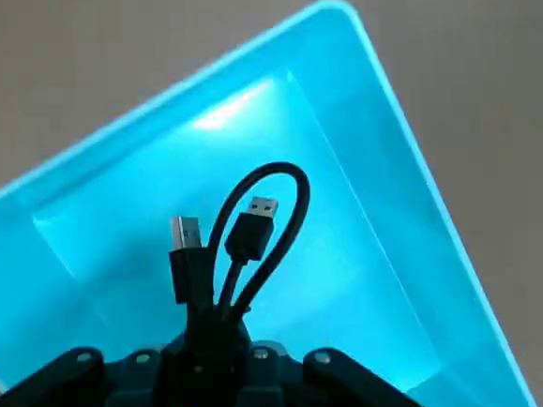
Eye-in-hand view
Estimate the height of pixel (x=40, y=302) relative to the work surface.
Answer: It's 3.5 centimeters up.
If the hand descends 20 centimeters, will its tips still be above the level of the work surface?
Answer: No
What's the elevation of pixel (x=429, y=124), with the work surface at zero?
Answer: Its height is 0.0 centimeters.
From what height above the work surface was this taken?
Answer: The camera is at 26.6 centimeters.
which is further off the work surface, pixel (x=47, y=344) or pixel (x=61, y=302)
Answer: It's pixel (x=47, y=344).
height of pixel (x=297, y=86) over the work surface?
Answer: It's 0.0 centimeters up.
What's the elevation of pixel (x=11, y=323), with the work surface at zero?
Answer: Its height is 6.2 centimeters.
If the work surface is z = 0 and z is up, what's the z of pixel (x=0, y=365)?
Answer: It's 8.5 centimeters up.
